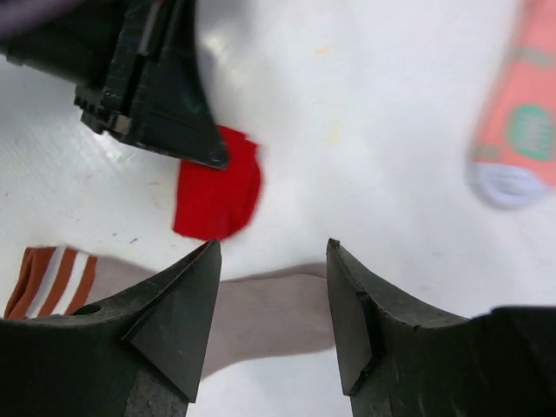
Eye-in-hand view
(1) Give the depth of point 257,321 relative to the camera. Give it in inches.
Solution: 12.2 in
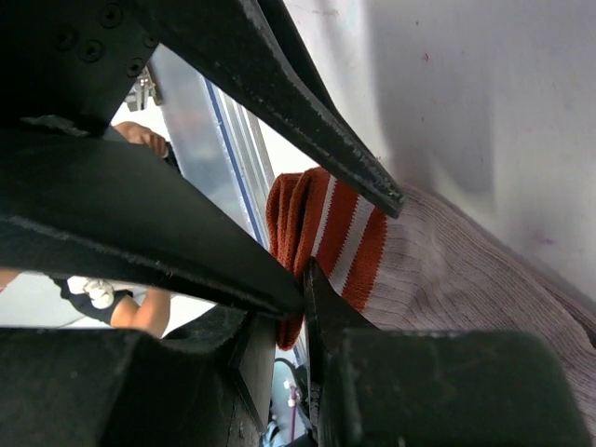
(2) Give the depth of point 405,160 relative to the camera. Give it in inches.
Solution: 5.0 in
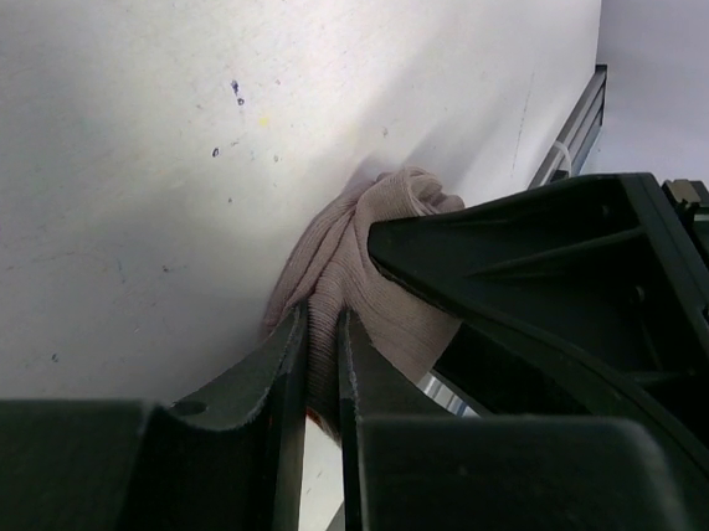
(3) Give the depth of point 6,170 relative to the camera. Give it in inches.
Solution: 3.2 in
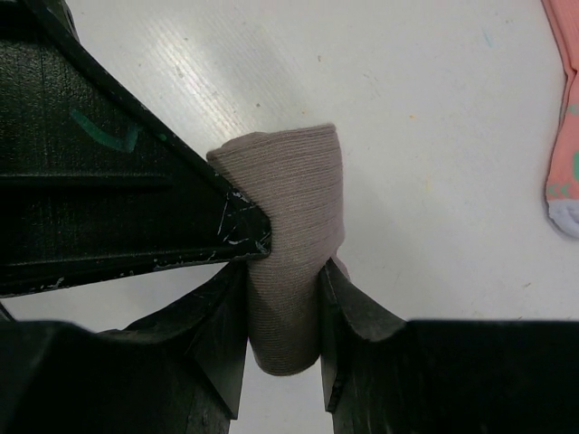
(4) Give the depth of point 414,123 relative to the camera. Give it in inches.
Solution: 13.9 in
